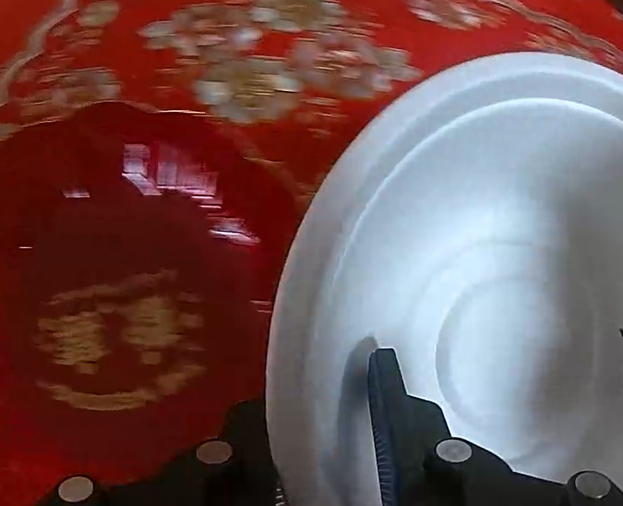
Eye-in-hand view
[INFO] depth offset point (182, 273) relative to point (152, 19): -6.2 cm
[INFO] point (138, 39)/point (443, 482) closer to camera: point (443, 482)
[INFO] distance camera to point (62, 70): 25.7 cm
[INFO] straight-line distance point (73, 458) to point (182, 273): 10.6 cm
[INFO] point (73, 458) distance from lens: 17.9 cm
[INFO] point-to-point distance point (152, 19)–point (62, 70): 7.1 cm
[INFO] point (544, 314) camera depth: 13.8 cm
